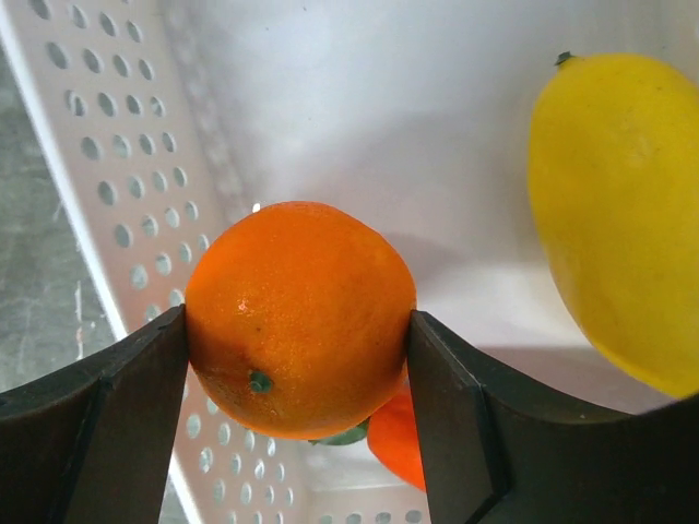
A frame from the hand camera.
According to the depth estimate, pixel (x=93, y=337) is 25.5 centimeters from the camera.
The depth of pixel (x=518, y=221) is 20.2 centimeters.
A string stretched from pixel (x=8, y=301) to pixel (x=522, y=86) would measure 28.5 centimeters.
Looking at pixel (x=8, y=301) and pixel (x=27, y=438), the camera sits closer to pixel (x=27, y=438).
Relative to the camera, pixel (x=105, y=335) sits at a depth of 25.3 centimeters.
